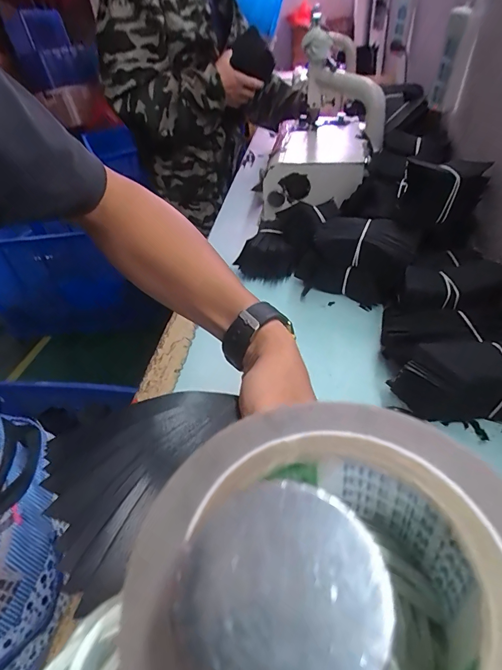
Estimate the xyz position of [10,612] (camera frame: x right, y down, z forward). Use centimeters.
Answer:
(-17.2, 19.8, 27.0)

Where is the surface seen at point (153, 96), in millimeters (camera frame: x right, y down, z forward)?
(-232, -564, 893)

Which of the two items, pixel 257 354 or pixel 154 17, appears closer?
pixel 257 354

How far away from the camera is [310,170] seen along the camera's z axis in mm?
823

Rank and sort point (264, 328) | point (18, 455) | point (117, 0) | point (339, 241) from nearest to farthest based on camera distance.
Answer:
1. point (264, 328)
2. point (18, 455)
3. point (339, 241)
4. point (117, 0)

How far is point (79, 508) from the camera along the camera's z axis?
0.234 meters

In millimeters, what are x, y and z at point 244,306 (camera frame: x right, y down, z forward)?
(-5, -22, 291)

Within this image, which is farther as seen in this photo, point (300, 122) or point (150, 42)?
point (300, 122)

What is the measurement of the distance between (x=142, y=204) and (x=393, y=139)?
795 mm

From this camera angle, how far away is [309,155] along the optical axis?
0.909 m

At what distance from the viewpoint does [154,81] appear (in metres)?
0.877

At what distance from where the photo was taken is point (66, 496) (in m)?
0.236

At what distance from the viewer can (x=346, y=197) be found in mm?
779

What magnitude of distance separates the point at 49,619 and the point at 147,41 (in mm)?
1048

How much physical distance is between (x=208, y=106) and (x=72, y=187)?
782 mm

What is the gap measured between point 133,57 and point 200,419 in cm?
96.5

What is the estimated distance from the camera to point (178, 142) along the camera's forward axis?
0.992 m

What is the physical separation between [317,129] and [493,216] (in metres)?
0.550

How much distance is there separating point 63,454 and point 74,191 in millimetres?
198

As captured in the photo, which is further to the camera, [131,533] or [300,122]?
[300,122]

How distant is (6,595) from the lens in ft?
0.880

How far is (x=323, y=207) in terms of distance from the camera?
76.8 centimetres

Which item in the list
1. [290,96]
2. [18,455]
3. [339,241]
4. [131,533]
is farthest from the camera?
[290,96]
